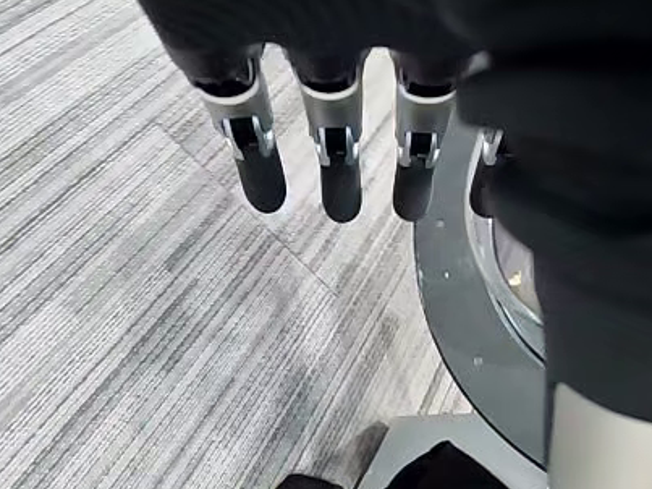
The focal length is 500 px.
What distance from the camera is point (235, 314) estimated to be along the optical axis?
2.023 feet

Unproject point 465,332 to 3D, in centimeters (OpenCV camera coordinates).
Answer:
(13.1, 8.3, 46.0)

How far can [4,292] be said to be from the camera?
1.658ft

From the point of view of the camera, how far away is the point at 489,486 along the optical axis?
44.4 centimetres

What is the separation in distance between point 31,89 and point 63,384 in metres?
0.294

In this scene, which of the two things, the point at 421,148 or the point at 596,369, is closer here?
the point at 596,369

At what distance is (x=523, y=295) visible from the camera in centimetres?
38.4

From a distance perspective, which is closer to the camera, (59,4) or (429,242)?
(429,242)

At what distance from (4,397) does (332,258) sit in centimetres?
39.9

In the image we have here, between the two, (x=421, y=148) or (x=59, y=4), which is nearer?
(x=421, y=148)

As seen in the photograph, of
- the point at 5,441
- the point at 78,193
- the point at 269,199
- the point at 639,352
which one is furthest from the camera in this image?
the point at 78,193

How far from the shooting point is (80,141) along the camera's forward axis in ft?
1.927

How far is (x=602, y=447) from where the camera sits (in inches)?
2.59

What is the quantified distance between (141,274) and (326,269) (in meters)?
0.237

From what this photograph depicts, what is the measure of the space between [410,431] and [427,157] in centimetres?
54.6

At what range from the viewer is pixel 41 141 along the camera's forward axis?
56.6 cm

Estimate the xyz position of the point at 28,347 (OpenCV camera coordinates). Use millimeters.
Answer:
(-269, 98, 500)

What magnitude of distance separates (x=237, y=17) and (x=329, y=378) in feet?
2.031

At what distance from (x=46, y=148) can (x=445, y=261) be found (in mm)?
410

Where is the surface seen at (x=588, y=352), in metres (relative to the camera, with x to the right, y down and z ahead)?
(0.034, 0.014, 0.060)

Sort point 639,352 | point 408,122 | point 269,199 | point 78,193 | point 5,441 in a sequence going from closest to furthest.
point 639,352, point 408,122, point 269,199, point 5,441, point 78,193

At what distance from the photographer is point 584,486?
7.2cm

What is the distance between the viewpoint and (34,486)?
1.526ft
